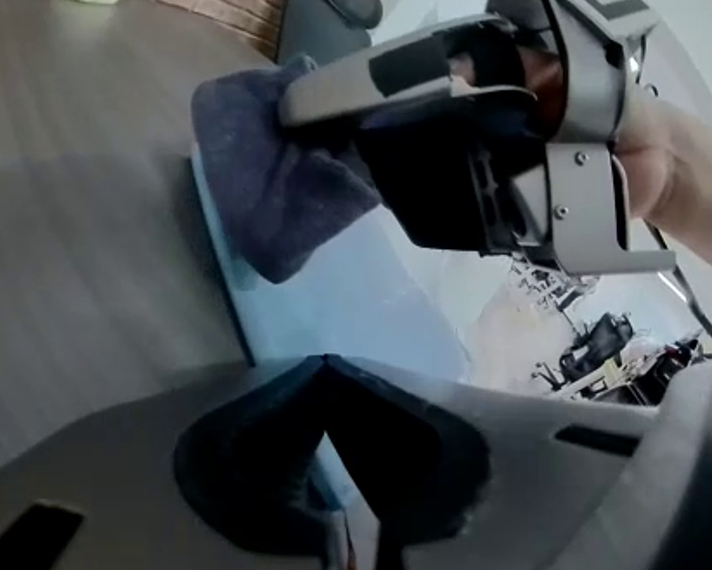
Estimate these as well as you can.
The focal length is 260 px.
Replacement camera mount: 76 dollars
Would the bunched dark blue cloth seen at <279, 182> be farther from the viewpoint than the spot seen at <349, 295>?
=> No
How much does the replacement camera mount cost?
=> 76 dollars
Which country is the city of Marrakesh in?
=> Marrakesh is in Morocco.
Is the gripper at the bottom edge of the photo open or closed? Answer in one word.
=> Open
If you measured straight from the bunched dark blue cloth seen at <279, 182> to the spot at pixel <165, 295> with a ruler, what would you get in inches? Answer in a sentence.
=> The straight-line distance between the bunched dark blue cloth seen at <279, 182> and the spot at pixel <165, 295> is 3 in.
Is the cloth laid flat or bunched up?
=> Bunched up
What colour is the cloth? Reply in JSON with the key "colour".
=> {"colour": "dark blue"}
